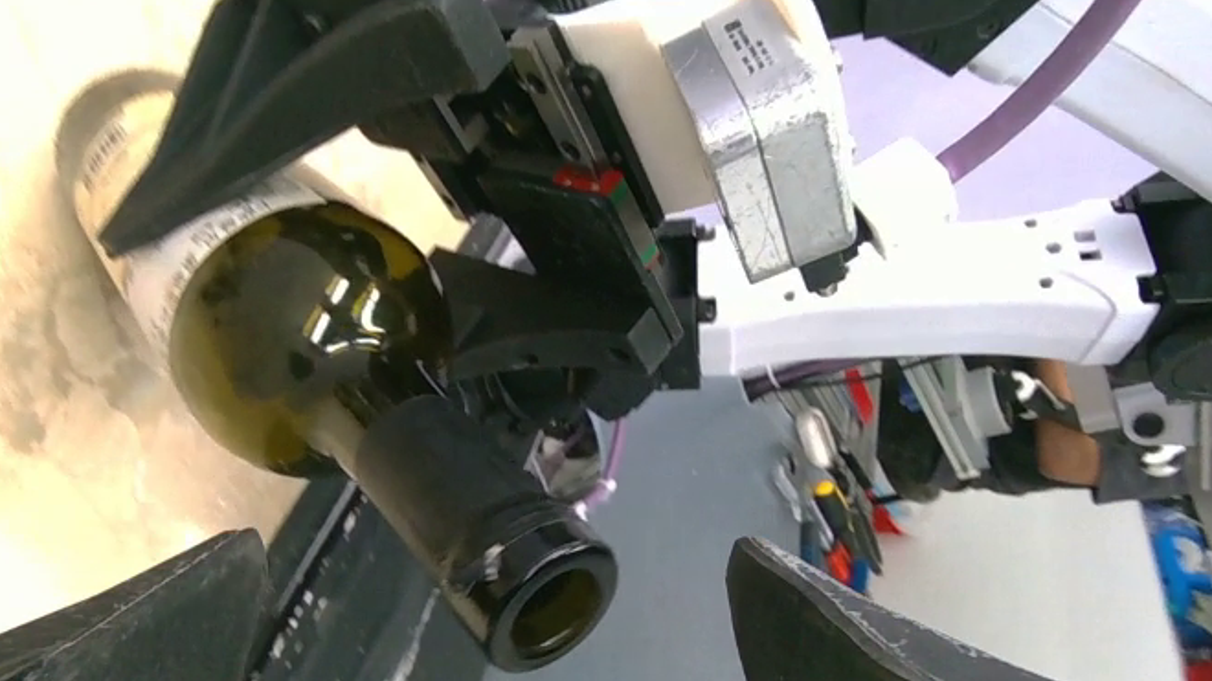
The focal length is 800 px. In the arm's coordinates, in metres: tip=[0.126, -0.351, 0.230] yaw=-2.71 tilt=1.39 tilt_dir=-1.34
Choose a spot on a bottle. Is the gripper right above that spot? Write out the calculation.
Bottle: pixel (281, 296)
Where the gripper would land: (69, 673)
Error right in the image ≈ -0.028 m (as if seen from straight overhead; perspective puts the point's pixel right of the landing spot)
Error up in the image ≈ 0.065 m
Image right, in the arm's axes = (cos(yaw), sin(yaw)) = (cos(-2.71), sin(-2.71)) = (-0.908, -0.418)
Image up, in the arm's axes = (-sin(yaw), cos(yaw)) = (0.418, -0.908)
Move = error right * image right + error up * image up = -0.028 * (-0.908, -0.418) + 0.065 * (0.418, -0.908) = (0.053, -0.047) m
Target = tip + move = (0.126, -0.351) + (0.053, -0.047) = (0.179, -0.398) m
Distance to move = sqrt(0.053^2 + (-0.047)^2) = 0.071 m
Lined up (within 0.02 m)? 0.071 >= 0.02, so no
